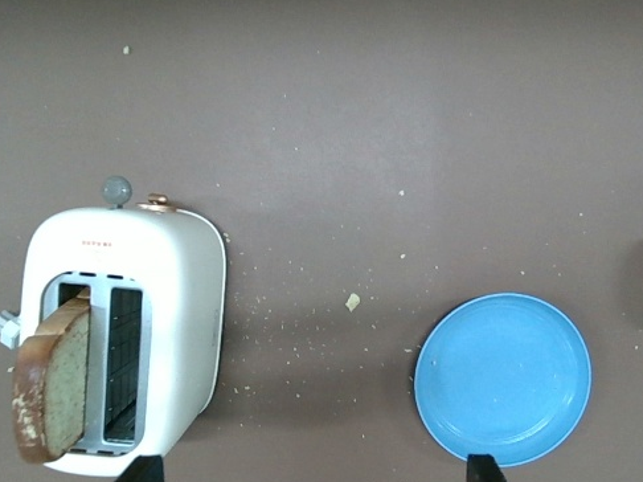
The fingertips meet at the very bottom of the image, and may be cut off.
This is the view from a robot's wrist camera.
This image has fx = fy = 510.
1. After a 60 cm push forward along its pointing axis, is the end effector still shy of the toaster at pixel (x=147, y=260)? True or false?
false
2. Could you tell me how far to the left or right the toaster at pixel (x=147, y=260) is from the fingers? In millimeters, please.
About 149 mm to the left, I think.
